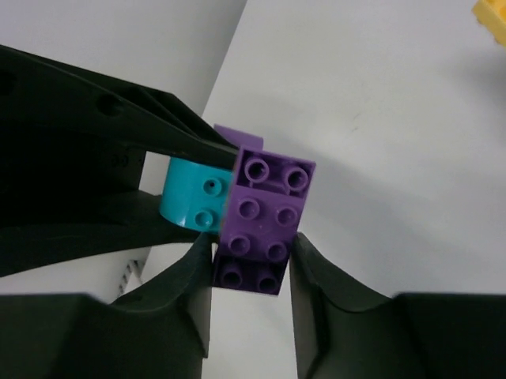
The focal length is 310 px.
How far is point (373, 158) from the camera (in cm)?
33.9
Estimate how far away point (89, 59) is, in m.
0.567
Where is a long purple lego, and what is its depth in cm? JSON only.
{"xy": [271, 181], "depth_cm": 13.1}
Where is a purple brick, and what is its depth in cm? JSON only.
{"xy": [239, 138], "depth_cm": 18.1}
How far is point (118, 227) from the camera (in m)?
0.136
